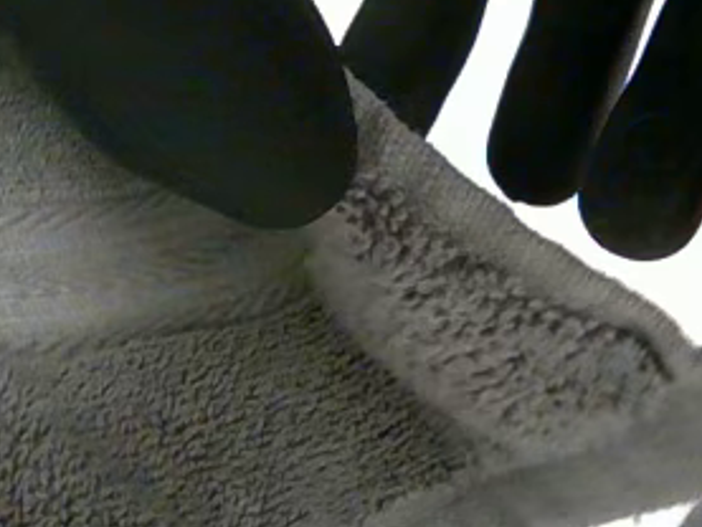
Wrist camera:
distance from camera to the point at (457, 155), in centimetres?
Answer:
32.0
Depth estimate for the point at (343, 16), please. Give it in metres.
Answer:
0.334
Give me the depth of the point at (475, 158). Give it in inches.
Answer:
12.8
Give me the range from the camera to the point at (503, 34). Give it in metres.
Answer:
0.392
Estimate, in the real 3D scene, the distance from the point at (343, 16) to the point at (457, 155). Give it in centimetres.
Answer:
6.1
